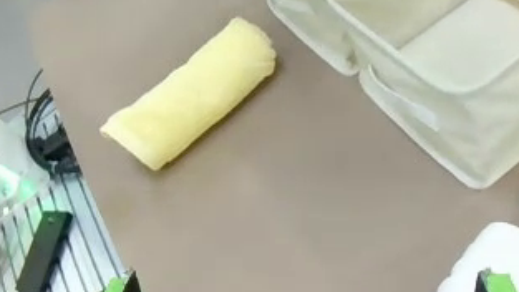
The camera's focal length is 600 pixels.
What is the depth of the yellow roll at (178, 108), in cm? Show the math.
Actual size ≈ 21.5 cm
Edge pixels: (128, 149), (267, 39)
Size in pixels = √((267 - 128)² + (149 - 39)²) = 177 px
Depth = focal length × actual size / size in pixels = 600 × 21.5 / 177 = 72.9 cm
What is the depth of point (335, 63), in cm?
73.2
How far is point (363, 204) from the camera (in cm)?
61.2
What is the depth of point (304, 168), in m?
0.666
